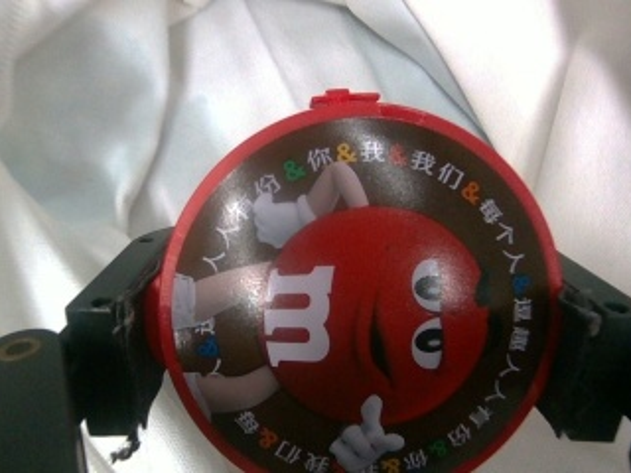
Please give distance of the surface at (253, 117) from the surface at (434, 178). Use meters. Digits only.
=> 0.117
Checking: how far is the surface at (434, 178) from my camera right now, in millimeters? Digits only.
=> 72
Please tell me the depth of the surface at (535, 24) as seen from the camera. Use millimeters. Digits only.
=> 165
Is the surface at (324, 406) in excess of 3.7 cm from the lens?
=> Yes.
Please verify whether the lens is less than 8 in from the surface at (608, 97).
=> Yes.
